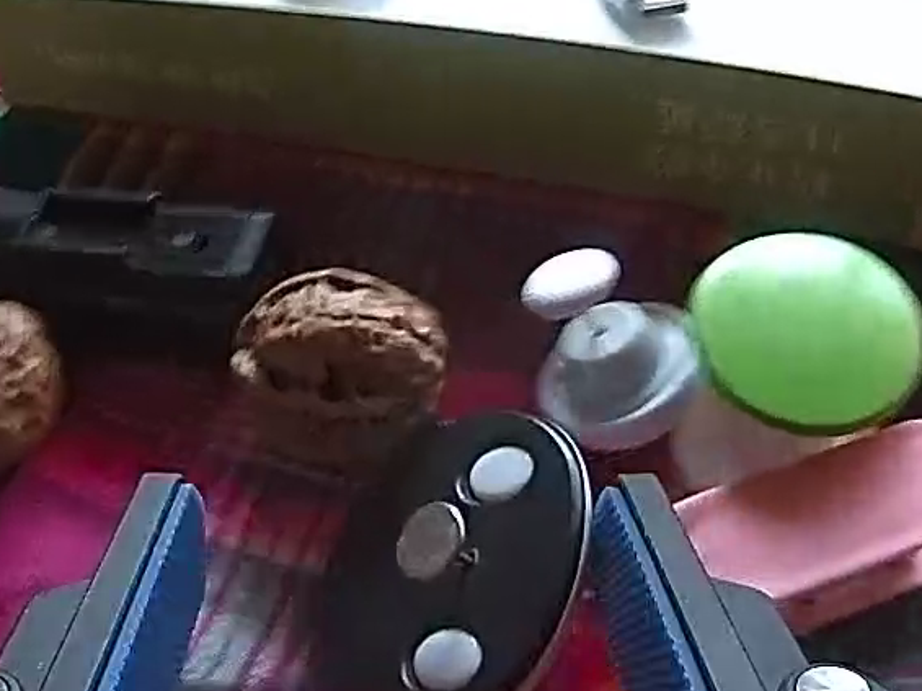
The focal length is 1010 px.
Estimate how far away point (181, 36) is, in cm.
19.0
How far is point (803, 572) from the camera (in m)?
0.111
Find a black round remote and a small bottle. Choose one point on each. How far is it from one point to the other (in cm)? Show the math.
Black round remote: at (459, 574), depth ≈ 12.1 cm
Small bottle: at (602, 353), depth ≈ 14.1 cm
Gap across the image ≈ 3.4 cm
Depth gap = 14.1 − 12.1 = 2.0 cm
Straight-line distance = √(gap across the image² + depth gap²) = √(3.4² + 2.0²) = 3.9 cm
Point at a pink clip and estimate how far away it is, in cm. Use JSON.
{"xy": [839, 508], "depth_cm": 11.5}
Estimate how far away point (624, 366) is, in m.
0.141
